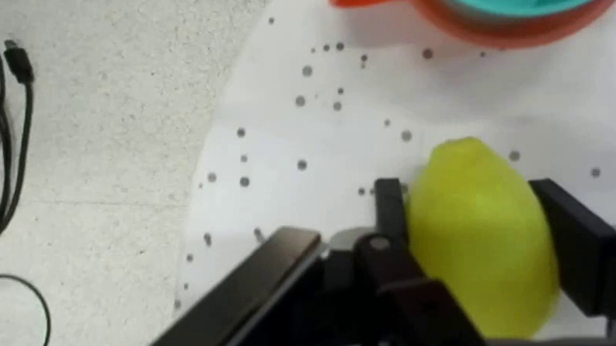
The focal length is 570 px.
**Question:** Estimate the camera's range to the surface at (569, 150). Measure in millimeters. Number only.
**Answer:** 161

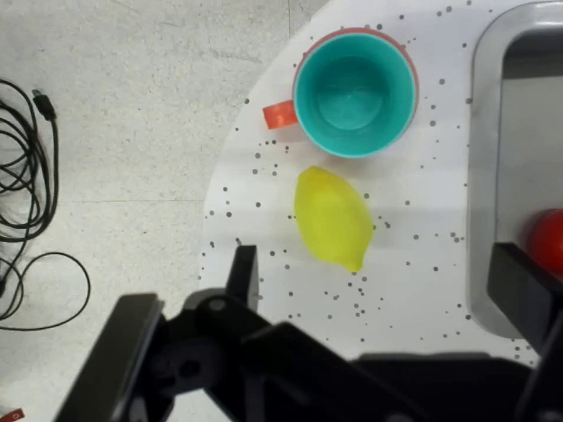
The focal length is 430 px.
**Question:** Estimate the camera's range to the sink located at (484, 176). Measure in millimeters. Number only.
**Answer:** 234

